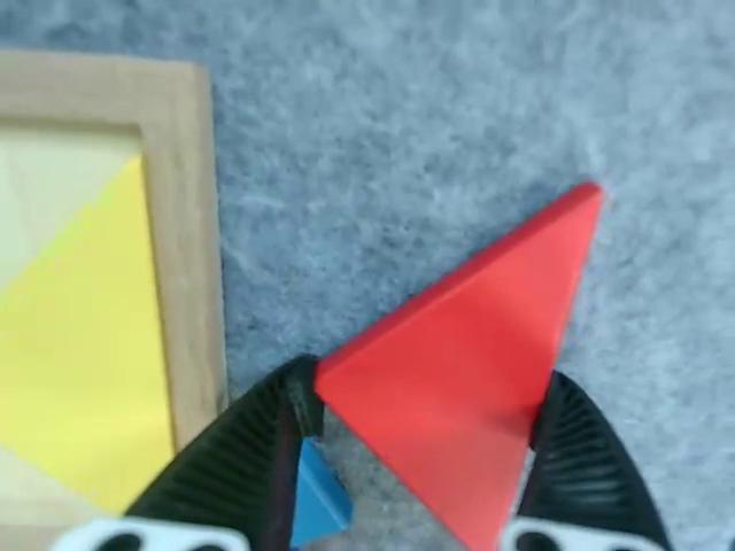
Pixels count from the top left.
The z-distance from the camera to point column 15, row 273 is 4 inches.
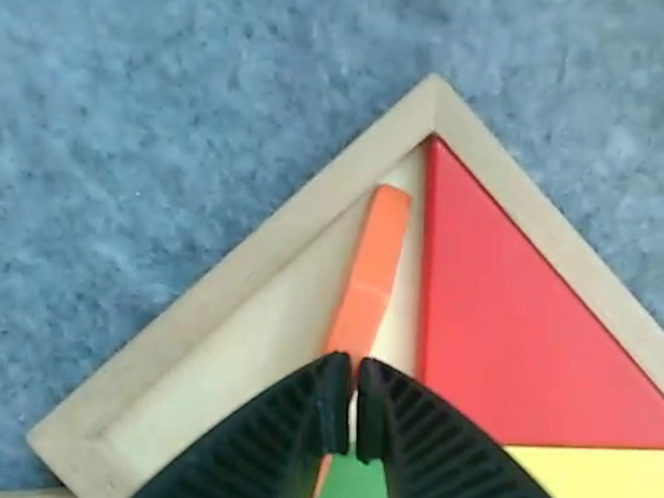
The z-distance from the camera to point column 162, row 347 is 6 inches.
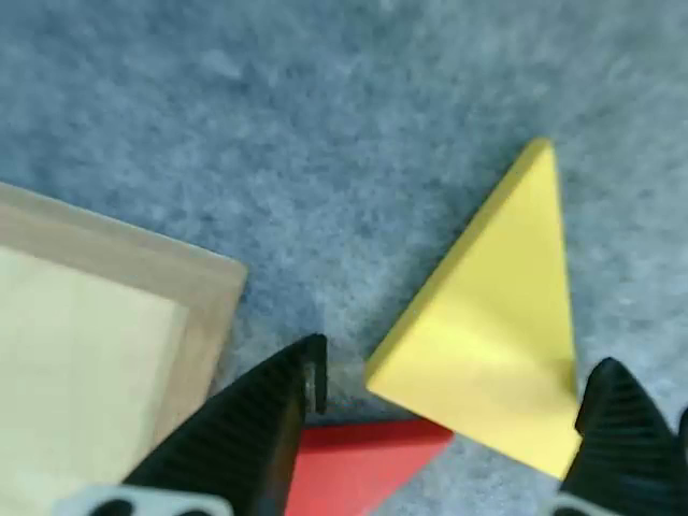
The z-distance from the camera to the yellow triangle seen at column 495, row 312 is 4 inches.
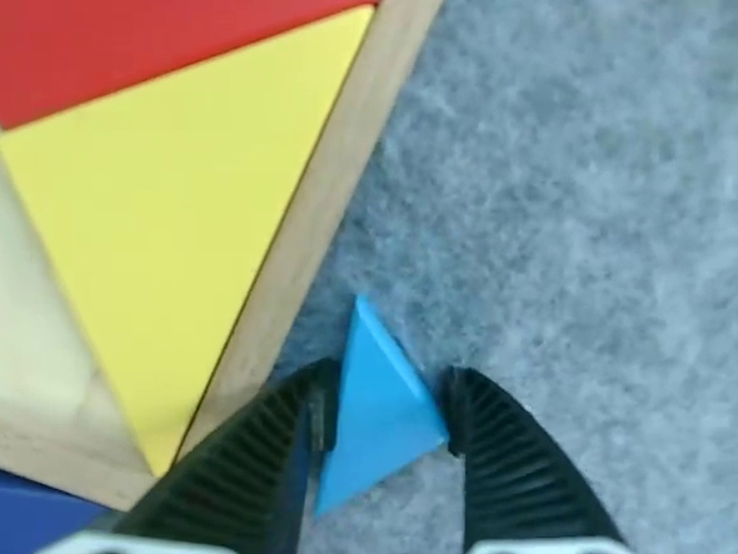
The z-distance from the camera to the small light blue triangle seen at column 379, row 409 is 4 inches.
